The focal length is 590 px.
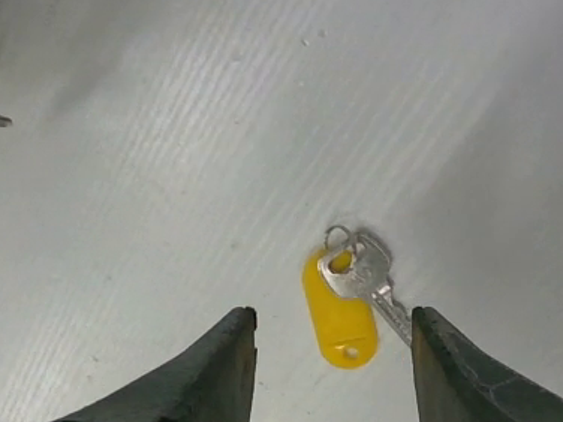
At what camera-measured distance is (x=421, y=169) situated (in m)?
0.196

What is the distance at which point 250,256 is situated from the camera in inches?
8.70

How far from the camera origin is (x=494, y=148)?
0.619 feet

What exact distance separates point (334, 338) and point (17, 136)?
5.54 inches

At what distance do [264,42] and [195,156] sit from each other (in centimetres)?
4.7

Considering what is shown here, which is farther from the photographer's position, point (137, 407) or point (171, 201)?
point (171, 201)

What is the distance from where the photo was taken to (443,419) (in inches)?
4.04

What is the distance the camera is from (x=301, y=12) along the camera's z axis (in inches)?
7.56

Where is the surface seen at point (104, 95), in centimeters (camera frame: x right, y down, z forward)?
(-6.2, -4.1, 21.7)

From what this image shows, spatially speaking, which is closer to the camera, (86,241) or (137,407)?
(137,407)

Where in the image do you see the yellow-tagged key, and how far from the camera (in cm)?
(345, 304), 21.6 cm

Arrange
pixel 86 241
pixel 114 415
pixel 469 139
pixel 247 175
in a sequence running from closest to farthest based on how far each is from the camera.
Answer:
pixel 114 415
pixel 469 139
pixel 247 175
pixel 86 241

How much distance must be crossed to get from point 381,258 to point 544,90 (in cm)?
7.8

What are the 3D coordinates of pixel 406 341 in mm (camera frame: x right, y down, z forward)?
(48, 50, 216)

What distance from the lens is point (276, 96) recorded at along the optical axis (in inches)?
7.94

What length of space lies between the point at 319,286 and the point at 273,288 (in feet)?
0.060

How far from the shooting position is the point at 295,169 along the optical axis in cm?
20.7

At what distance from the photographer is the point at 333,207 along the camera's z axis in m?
0.208
